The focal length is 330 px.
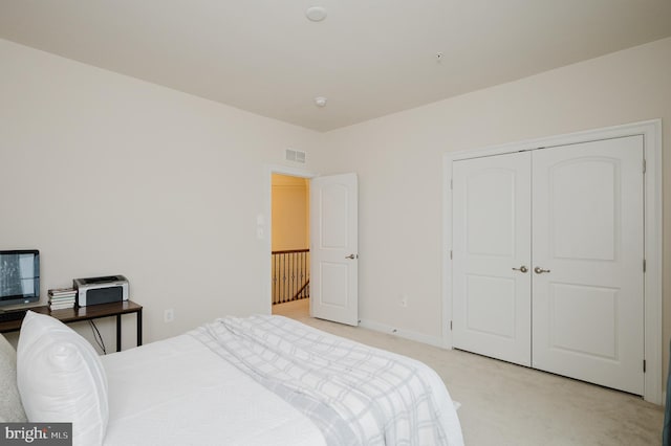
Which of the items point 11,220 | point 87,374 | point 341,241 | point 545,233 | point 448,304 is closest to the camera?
point 87,374

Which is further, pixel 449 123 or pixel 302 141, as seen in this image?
pixel 302 141

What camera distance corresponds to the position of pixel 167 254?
3354 millimetres

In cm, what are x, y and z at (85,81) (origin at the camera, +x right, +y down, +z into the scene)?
(-221, -125, 287)

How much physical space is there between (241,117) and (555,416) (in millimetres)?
4148

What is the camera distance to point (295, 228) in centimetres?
834

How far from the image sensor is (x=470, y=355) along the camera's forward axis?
3.44m

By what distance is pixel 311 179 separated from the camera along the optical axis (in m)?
4.91

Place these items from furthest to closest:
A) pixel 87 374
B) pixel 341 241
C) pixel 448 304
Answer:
pixel 341 241, pixel 448 304, pixel 87 374

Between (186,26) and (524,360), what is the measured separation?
4.08m

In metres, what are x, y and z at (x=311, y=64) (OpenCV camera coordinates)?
(-0.21, -1.39, 2.85)

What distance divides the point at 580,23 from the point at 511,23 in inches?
19.5

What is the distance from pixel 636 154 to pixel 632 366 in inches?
67.8

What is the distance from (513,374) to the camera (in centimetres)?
300

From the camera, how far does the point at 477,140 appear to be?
347 cm

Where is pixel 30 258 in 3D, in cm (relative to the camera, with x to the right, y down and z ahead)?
(-238, 27, 254)

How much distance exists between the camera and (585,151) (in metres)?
2.85

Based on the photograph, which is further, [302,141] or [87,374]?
[302,141]

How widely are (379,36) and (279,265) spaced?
492 centimetres

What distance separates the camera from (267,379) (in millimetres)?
1541

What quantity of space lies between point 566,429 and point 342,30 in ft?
10.4

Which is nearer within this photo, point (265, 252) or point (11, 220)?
point (11, 220)

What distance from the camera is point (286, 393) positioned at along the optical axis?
1419mm
